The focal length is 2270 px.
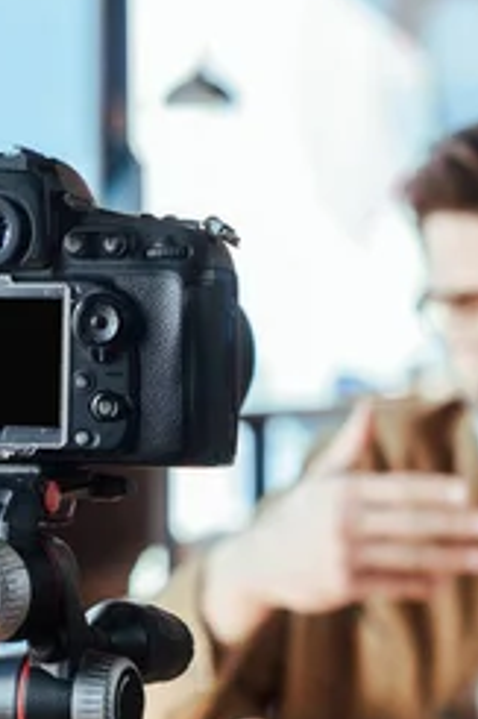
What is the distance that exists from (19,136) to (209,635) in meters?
3.74

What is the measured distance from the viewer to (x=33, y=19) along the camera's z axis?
5.57 metres

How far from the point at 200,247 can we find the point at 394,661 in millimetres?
1209

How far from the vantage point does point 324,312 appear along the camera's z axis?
24.1 feet

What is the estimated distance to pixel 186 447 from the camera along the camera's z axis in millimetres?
998

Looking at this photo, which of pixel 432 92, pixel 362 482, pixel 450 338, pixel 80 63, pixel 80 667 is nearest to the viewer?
pixel 80 667

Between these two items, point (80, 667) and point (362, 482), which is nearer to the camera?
point (80, 667)

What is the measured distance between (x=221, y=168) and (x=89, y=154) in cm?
181

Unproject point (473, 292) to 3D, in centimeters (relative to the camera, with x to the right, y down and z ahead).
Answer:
(24, -7, 229)

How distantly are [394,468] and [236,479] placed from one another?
15.9 feet

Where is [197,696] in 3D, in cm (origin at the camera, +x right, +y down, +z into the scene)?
(-4, 30, 201)

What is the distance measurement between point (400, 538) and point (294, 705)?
1.19 feet

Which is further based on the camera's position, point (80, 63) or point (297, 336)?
point (297, 336)

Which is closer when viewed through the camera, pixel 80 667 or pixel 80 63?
pixel 80 667

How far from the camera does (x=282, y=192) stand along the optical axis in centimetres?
740

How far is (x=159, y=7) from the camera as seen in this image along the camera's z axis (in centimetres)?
740

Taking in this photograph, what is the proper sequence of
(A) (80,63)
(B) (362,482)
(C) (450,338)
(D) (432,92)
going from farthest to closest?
(D) (432,92) > (A) (80,63) > (C) (450,338) > (B) (362,482)

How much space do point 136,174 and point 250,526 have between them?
3834 millimetres

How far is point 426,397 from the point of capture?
2.46 meters

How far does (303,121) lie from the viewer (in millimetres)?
7376

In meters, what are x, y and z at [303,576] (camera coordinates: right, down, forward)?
(0.05, 0.18, 1.93)

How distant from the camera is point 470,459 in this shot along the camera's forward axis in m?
2.35

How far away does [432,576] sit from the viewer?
2049 mm
